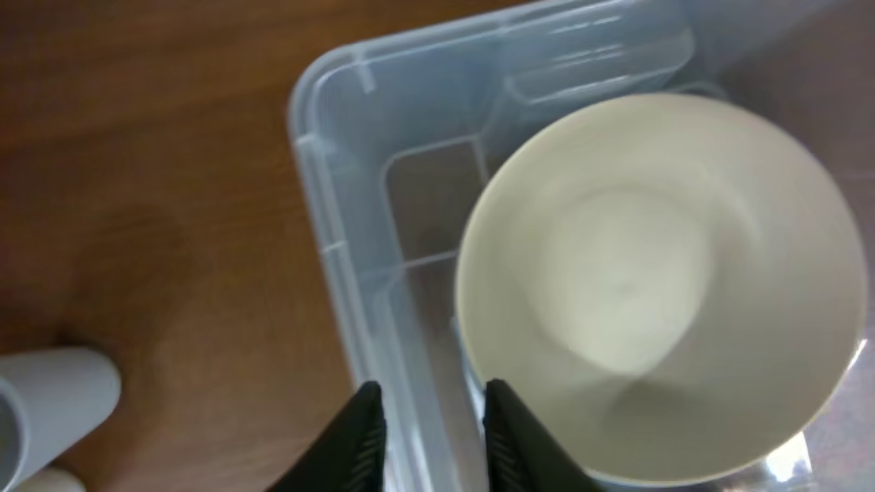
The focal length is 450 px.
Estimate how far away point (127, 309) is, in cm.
30.7
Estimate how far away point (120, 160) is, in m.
0.307
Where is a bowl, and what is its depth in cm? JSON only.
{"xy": [661, 275], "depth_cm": 27.5}
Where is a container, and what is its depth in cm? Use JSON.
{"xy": [420, 103], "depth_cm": 22.4}
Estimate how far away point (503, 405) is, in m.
0.079
